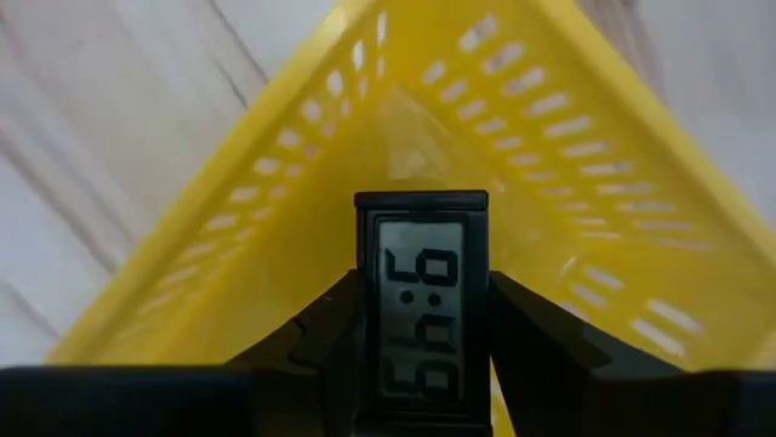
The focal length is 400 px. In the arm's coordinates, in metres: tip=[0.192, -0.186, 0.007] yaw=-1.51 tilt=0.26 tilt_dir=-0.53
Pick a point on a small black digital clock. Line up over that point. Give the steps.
Small black digital clock: pixel (422, 308)
Where the gripper would land: (426, 288)
Offset right in the image ~ -0.005 m
Offset up in the image ~ 0.000 m
Image right, in the arm's axes = (cos(yaw), sin(yaw)) = (cos(-1.51), sin(-1.51)) = (0.061, -0.998)
Image up, in the arm's axes = (-sin(yaw), cos(yaw)) = (0.998, 0.061)
Move = offset right * image right + offset up * image up = -0.005 * (0.061, -0.998) + 0.000 * (0.998, 0.061) = (0.000, 0.005) m
New position = tip + move = (0.192, -0.186) + (0.000, 0.005) = (0.192, -0.181) m
Distance to move = sqrt(0.000**2 + 0.005**2) = 0.005 m
Lined up already (within 0.02 m)? 0.005 < 0.02, so yes
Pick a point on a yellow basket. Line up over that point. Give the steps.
Yellow basket: pixel (582, 182)
Where the gripper would land: (426, 288)
Offset right in the image ~ 0.041 m
Offset up in the image ~ 0.029 m
Image right, in the arm's axes = (cos(yaw), sin(yaw)) = (cos(-1.51), sin(-1.51)) = (0.061, -0.998)
Image up, in the arm's axes = (-sin(yaw), cos(yaw)) = (0.998, 0.061)
Move = offset right * image right + offset up * image up = 0.041 * (0.061, -0.998) + 0.029 * (0.998, 0.061) = (0.031, -0.039) m
New position = tip + move = (0.192, -0.186) + (0.031, -0.039) = (0.223, -0.225) m
Distance to move = sqrt(0.031**2 + (-0.039)**2) = 0.050 m
Lined up already (within 0.02 m)? 0.050 >= 0.02, so no
